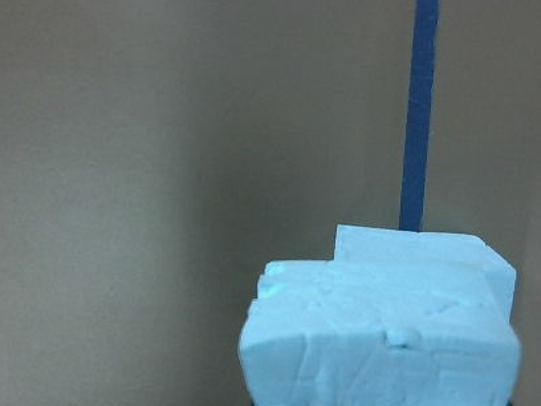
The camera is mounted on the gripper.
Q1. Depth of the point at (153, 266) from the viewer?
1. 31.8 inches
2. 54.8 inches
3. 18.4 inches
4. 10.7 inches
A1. 4. 10.7 inches

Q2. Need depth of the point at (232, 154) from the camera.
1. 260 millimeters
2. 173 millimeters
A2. 1. 260 millimeters

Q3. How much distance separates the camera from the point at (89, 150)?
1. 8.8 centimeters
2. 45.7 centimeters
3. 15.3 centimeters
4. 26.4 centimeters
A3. 4. 26.4 centimeters

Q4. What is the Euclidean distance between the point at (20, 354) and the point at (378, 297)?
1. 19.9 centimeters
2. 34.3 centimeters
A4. 1. 19.9 centimeters

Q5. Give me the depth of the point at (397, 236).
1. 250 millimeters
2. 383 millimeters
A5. 1. 250 millimeters

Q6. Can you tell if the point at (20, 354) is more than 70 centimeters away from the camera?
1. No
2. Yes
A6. 1. No

